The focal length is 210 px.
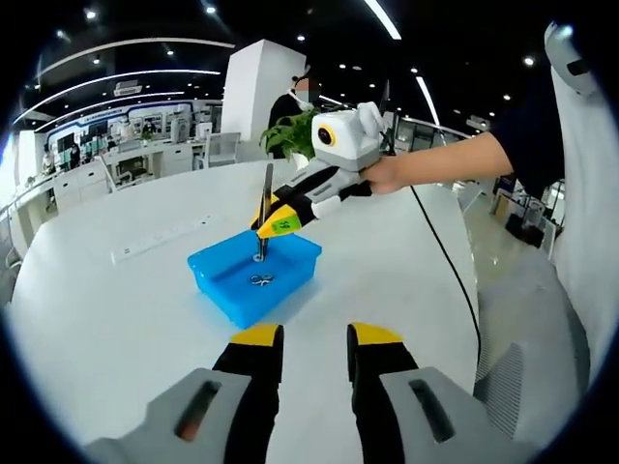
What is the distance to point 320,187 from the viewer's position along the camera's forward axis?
0.229m

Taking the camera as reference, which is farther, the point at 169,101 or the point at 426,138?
the point at 426,138

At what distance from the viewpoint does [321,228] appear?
484 mm

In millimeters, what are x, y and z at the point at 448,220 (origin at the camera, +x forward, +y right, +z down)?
(678, 531, -48)

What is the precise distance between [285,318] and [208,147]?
2.424 metres

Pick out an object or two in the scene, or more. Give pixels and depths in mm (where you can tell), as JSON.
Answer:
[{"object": "tweezers", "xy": [264, 202]}, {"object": "white tabletop", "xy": [107, 325]}, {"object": "blue container", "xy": [220, 288]}, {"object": "power strip", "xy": [163, 240], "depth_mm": 344}]

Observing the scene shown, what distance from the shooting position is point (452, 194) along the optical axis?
1233mm

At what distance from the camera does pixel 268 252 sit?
1.204ft

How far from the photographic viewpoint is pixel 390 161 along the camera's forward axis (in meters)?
0.244

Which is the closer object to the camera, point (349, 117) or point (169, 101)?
point (349, 117)

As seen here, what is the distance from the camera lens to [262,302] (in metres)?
0.227

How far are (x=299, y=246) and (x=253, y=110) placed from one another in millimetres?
3091

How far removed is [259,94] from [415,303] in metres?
3.336

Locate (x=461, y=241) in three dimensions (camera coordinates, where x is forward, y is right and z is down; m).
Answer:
(0.528, 0.474, 0.026)

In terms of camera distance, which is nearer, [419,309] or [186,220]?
[419,309]

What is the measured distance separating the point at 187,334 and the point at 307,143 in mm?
611

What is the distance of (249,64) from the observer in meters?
2.318

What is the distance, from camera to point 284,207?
21.9 centimetres
